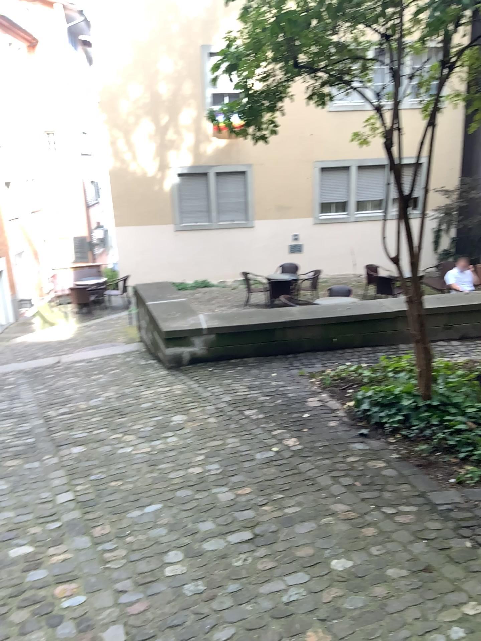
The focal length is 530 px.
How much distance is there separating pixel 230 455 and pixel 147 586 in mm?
1196

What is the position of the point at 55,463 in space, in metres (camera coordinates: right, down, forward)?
(-1.14, 0.93, 3.32)

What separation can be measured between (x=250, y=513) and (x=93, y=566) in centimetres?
77

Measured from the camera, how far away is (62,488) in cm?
299

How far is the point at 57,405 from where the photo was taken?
4.43 metres

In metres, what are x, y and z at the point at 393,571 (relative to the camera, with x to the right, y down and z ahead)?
(0.63, 1.05, 2.18)

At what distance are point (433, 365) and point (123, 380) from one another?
8.98 feet

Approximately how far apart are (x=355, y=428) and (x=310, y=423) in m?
0.32

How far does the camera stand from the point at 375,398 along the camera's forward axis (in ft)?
12.7

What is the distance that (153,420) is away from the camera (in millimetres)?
3930

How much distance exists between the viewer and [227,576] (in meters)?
2.20

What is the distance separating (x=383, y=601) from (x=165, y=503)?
1201 millimetres

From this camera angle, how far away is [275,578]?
7.11 feet

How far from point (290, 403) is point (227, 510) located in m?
1.55

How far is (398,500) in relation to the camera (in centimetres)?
271

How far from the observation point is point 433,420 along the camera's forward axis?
136 inches

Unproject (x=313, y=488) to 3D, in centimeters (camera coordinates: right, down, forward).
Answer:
(40, 94, 287)

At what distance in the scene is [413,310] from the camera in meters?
3.79
